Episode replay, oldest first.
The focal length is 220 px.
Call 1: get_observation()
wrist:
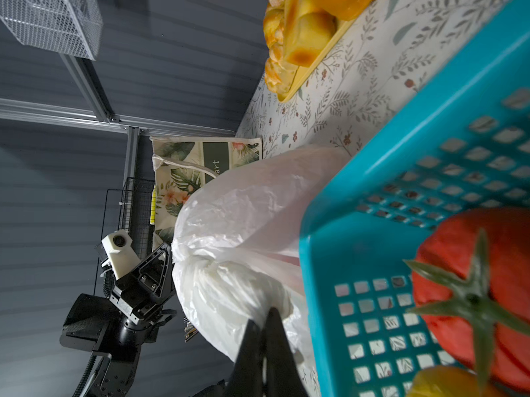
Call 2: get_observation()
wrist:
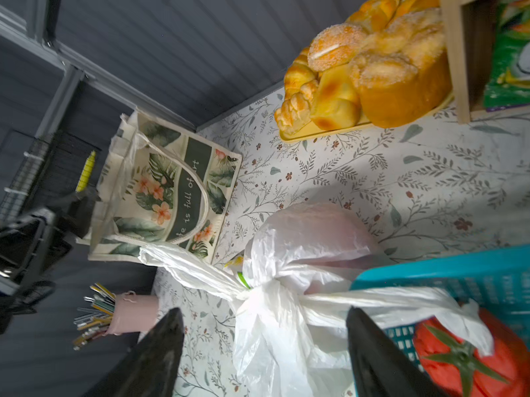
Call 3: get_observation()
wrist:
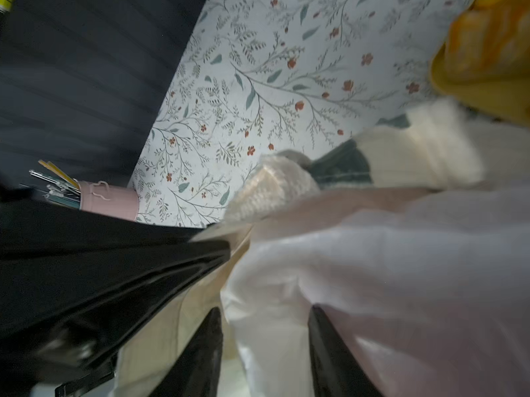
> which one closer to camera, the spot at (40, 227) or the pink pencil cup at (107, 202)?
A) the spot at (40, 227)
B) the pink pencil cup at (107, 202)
A) the spot at (40, 227)
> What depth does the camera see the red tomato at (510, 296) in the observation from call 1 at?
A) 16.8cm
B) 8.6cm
B) 8.6cm
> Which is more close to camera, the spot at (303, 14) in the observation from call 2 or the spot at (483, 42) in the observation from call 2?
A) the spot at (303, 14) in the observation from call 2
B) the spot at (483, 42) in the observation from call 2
B) the spot at (483, 42) in the observation from call 2
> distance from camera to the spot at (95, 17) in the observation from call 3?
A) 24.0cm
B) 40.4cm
B) 40.4cm
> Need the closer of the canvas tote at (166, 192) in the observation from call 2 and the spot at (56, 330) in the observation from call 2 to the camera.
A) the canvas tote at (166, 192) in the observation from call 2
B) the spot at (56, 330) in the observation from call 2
A) the canvas tote at (166, 192) in the observation from call 2
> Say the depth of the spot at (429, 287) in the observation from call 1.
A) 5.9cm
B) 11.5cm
B) 11.5cm
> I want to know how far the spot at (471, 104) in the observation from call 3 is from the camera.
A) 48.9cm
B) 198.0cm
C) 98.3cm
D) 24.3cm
D) 24.3cm
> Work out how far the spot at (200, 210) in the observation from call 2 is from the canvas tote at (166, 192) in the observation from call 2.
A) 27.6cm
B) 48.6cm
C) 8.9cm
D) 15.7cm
C) 8.9cm
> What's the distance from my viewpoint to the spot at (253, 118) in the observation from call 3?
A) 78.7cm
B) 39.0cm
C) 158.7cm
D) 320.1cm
B) 39.0cm
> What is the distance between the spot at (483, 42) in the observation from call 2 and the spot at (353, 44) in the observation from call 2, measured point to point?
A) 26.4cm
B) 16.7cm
B) 16.7cm
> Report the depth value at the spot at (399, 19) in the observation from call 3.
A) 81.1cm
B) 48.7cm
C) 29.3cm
C) 29.3cm
